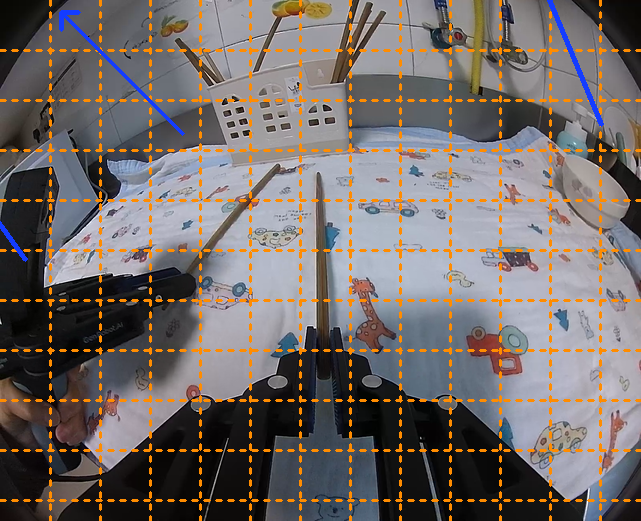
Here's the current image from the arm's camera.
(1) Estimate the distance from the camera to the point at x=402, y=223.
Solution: 0.201 meters
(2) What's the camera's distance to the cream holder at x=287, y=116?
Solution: 0.284 meters
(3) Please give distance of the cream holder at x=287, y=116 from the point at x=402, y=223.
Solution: 0.220 meters
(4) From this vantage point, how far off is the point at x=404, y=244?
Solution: 0.184 meters
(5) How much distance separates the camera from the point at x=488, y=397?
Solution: 0.097 meters
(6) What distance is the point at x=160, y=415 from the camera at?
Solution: 0.111 meters
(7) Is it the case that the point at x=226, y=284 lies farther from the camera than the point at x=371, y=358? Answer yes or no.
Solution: Yes
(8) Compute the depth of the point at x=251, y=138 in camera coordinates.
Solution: 0.315 meters
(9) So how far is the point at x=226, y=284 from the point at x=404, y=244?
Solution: 0.140 meters
